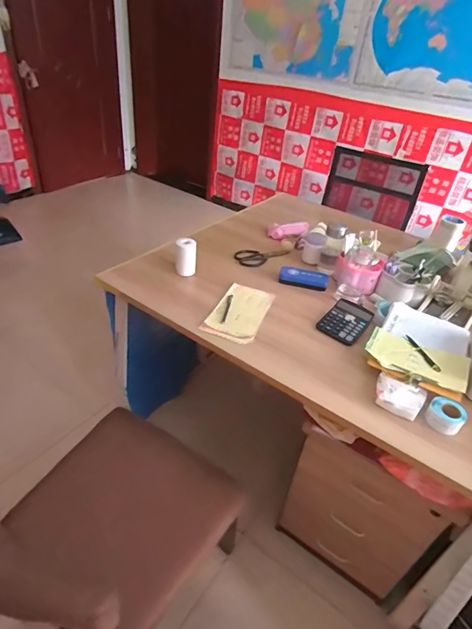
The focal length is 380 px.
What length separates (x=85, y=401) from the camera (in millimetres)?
1623

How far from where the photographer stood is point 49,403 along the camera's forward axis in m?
1.609

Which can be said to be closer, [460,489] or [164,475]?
[460,489]

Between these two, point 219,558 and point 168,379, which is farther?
point 168,379

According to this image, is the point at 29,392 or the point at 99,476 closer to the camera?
the point at 99,476

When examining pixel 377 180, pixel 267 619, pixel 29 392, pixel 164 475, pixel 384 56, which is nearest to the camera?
pixel 164 475

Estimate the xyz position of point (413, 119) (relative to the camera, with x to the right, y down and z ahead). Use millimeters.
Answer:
(1058, -1161, 2297)

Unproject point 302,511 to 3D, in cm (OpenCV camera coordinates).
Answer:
(20.3, 60.1, 117.3)

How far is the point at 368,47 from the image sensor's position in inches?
89.40

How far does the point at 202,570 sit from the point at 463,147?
2.462 meters

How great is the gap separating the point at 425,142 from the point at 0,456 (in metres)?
2.704

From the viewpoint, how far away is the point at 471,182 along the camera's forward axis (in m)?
2.243

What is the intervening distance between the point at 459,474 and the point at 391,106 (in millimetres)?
2274

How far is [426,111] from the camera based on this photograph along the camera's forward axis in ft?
7.353

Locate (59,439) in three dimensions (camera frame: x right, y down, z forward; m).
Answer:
(-0.686, 0.486, 1.495)

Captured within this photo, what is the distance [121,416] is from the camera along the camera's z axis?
1136 mm

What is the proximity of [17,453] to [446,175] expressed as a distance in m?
2.624

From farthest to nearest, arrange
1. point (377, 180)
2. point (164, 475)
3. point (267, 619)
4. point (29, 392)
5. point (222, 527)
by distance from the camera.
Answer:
point (377, 180)
point (29, 392)
point (267, 619)
point (164, 475)
point (222, 527)

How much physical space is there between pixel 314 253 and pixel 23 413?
1.315m

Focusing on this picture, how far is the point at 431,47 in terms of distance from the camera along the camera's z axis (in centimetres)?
204.4

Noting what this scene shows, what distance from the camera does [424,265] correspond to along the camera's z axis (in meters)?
1.121

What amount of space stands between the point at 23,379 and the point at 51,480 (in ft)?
2.740

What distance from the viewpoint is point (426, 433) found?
825mm
